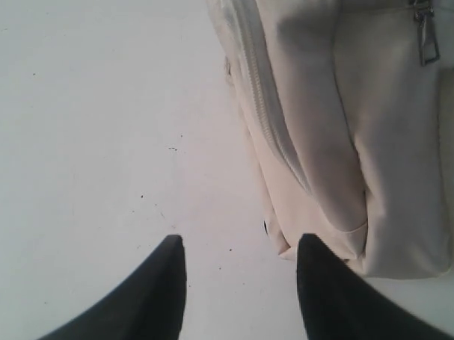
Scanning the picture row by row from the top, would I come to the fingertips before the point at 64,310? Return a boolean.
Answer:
true
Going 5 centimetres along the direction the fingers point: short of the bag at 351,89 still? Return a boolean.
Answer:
true
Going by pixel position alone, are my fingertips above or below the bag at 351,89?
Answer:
below
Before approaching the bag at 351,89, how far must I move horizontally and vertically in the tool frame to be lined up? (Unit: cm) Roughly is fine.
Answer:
right 6, up 4
